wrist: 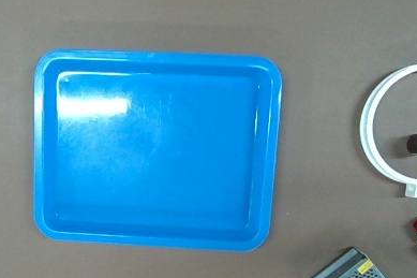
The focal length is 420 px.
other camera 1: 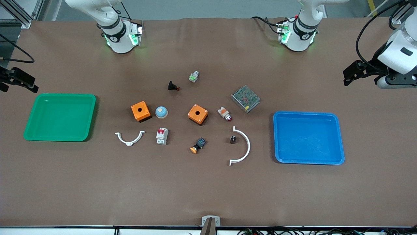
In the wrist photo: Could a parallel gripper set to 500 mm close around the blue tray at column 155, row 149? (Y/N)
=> Y.
